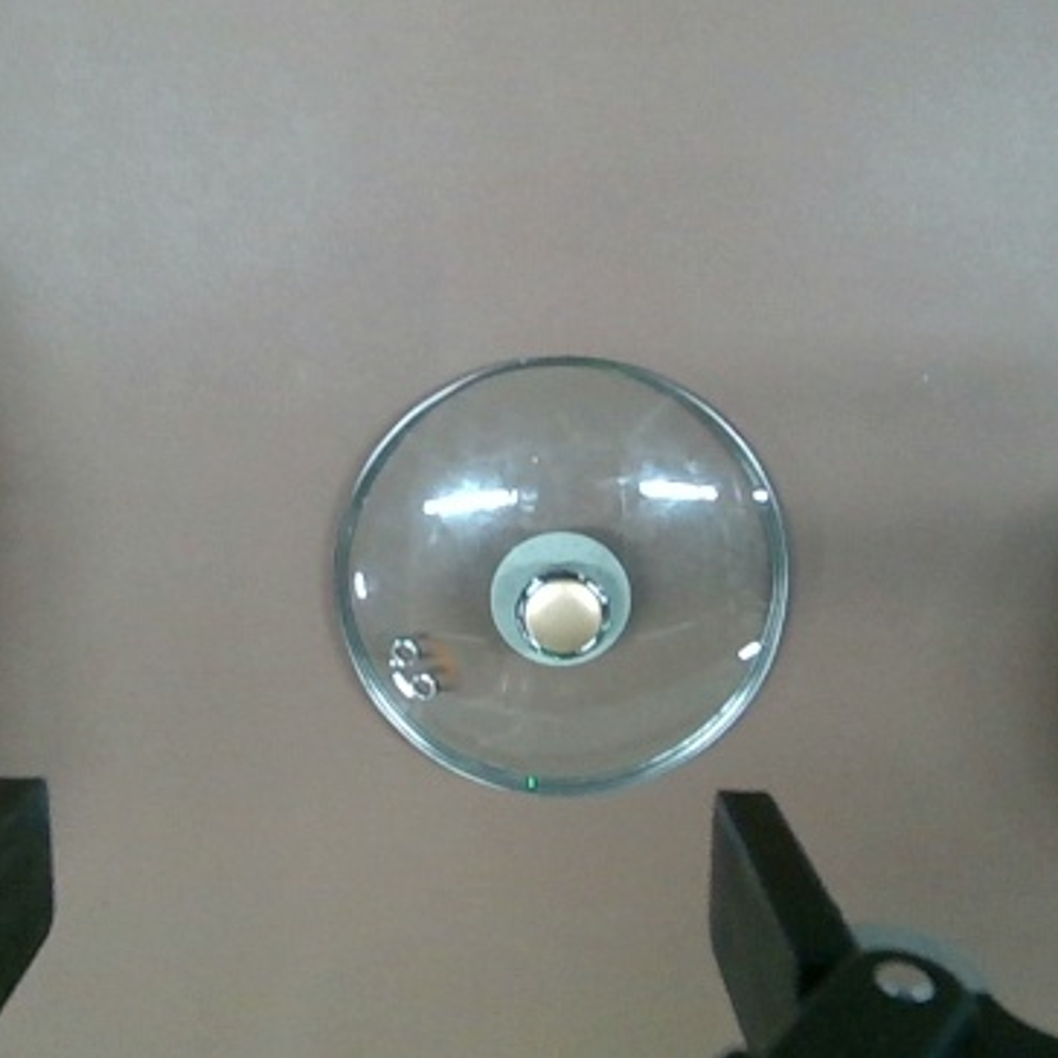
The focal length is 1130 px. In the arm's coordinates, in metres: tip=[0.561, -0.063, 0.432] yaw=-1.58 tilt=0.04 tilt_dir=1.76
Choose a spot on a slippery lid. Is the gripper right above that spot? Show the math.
Slippery lid: at (565, 544)
Spot straight below the gripper: (472, 462)
Offset right in the image ≈ 0.047 m
Offset up in the image ≈ -0.039 m
Image right, in the arm's axes = (cos(yaw), sin(yaw)) = (cos(-1.58), sin(-1.58)) = (-0.009, -1.000)
Image up, in the arm's axes = (-sin(yaw), cos(yaw)) = (1.000, -0.009)
Move = offset right × image right + offset up × image up = 0.047 × (-0.009, -1.000) + (-0.039) × (1.000, -0.009) = (-0.039, -0.047) m
Goal = tip + move = (0.561, -0.063) + (-0.039, -0.047) = (0.522, -0.110) m
Length of the move = √((-0.039)² + (-0.047)²) = 0.061 m
Lined up (within 0.02 m)? 0.061 ≥ 0.02, so no
